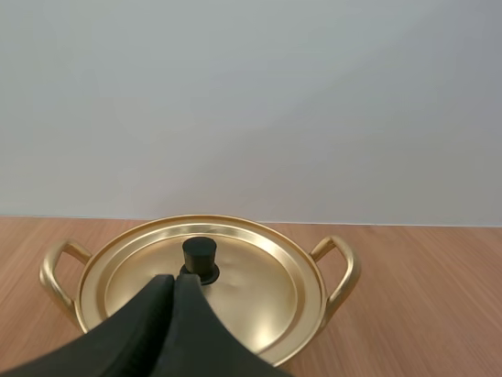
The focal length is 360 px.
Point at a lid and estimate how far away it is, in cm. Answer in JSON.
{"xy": [265, 289], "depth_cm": 24.4}
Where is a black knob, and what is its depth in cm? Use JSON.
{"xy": [200, 249], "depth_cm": 23.7}
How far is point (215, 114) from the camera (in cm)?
38.5
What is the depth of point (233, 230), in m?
0.307
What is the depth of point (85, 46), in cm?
35.1
